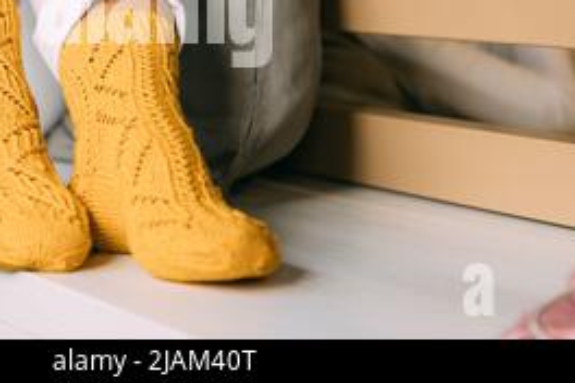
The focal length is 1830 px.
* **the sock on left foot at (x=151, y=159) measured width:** 0.3 ft
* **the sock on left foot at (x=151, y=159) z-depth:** 4.6 ft
